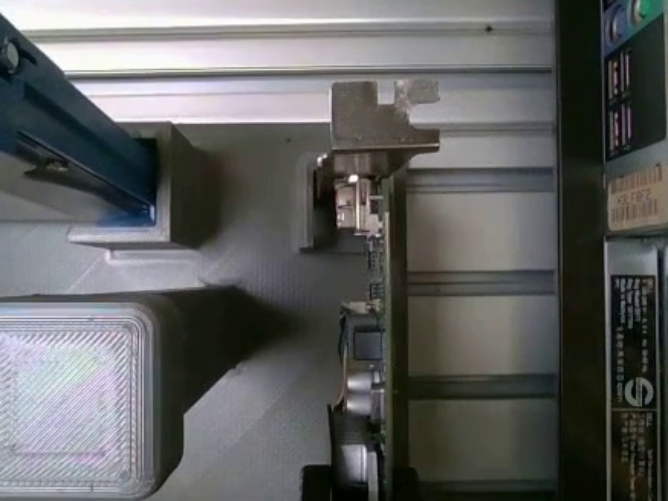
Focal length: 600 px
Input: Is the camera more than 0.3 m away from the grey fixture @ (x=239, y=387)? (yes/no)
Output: no
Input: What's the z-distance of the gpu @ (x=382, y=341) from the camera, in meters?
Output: 0.14
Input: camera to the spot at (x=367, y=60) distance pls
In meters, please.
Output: 0.24
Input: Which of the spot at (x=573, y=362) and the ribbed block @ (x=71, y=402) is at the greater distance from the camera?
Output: spot at (x=573, y=362)
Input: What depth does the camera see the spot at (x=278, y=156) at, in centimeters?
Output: 23
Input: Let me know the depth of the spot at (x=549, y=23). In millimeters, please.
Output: 238
